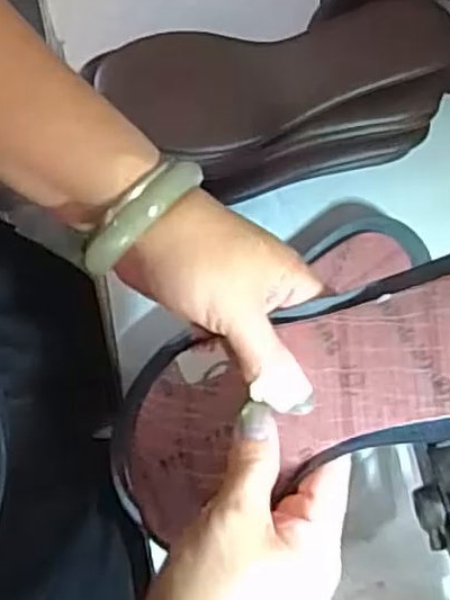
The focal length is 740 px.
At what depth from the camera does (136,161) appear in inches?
13.10

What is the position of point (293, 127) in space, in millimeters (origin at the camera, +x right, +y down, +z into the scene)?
(46, -116, 486)

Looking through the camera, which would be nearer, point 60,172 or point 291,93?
point 60,172

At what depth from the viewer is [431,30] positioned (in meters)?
0.489

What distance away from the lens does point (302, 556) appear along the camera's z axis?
1.074 feet

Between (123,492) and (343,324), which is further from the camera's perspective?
(123,492)

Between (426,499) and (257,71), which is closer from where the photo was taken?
(426,499)

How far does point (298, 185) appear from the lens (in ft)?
1.861

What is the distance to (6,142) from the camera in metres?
0.336

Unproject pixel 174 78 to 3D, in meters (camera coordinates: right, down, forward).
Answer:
(-0.035, -0.153, 0.499)

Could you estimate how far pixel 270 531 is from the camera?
327 mm

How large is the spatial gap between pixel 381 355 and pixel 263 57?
0.246 metres

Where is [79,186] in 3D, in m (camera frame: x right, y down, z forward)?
(-0.066, -0.052, 0.337)

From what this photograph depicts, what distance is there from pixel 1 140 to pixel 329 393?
0.190 metres

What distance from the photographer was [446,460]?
39.0 cm

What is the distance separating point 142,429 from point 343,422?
4.82 inches

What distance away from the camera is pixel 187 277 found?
13.01 inches

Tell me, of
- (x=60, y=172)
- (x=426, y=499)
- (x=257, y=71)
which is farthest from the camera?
(x=257, y=71)

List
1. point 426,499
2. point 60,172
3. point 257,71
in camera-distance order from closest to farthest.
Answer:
point 60,172 < point 426,499 < point 257,71

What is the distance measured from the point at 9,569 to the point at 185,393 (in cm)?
13.6

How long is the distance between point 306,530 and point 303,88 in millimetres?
304

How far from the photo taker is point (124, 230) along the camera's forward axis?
33.3 cm
